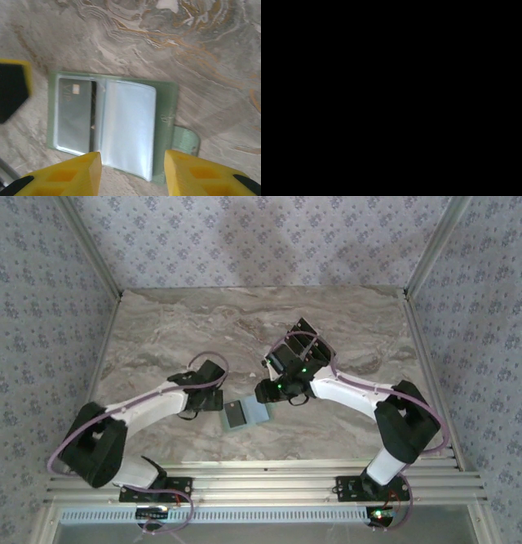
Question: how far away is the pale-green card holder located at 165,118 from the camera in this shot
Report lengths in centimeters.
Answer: About 15.7 centimetres from the camera.

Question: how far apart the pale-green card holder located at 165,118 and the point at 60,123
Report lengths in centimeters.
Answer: ~13.9 centimetres

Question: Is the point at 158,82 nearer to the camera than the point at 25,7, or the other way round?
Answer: Closer: the point at 158,82

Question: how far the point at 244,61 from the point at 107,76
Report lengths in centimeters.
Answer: Just about 12.9 centimetres.

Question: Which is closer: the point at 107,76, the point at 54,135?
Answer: That would be the point at 107,76.

